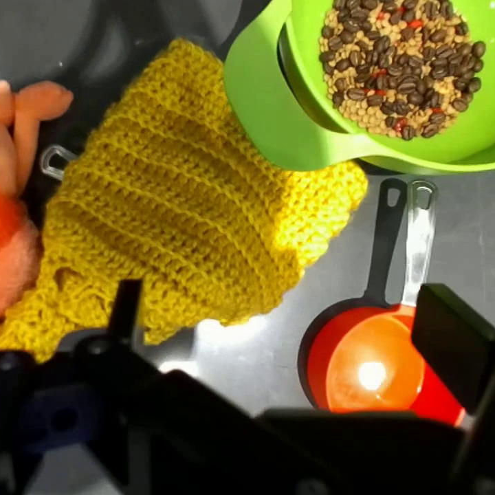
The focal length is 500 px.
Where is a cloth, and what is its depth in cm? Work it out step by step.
Pixel: (177, 214)
Edge pixels: (63, 181), (245, 320)
Apparent span = sqrt((245 - 63)^2 + (320 - 181)^2) = 229 px
True span ≈ 13.5 cm
Depth = focal length * true span / apparent span = 500 * 13.5 / 229 = 29.5 cm
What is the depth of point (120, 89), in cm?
34.8
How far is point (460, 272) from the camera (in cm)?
36.2
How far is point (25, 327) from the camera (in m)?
0.279
